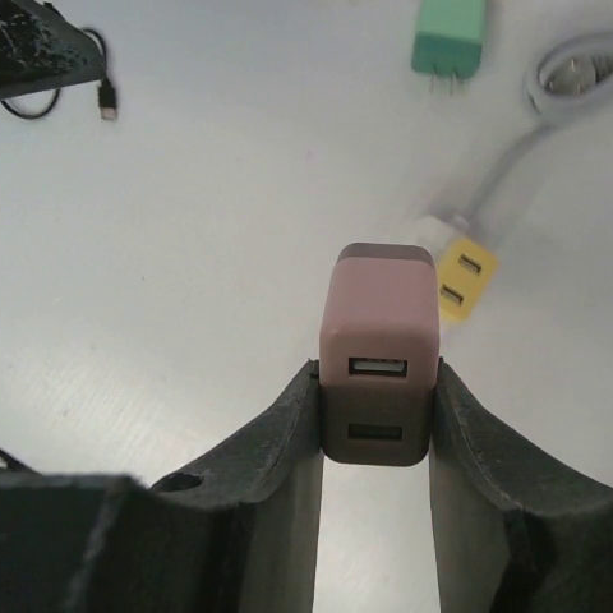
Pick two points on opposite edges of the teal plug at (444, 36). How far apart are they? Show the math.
True size ≈ 4.0 cm
Opposite edges: (417, 33), (483, 41)
Size in pixels = √((483 − 417)² + (41 − 33)²) = 66 px
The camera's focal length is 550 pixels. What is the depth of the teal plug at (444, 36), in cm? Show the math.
Depth = focal length × true size ÷ size in pixels = 550 × 4.0 ÷ 66 = 33.3 cm
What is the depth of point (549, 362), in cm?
35.5
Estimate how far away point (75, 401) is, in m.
0.34
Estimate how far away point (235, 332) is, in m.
0.34
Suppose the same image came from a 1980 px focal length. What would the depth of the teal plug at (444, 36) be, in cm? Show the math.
Depth = focal length × true size ÷ size in pixels = 1980 × 4.0 ÷ 66 = 120.0 cm
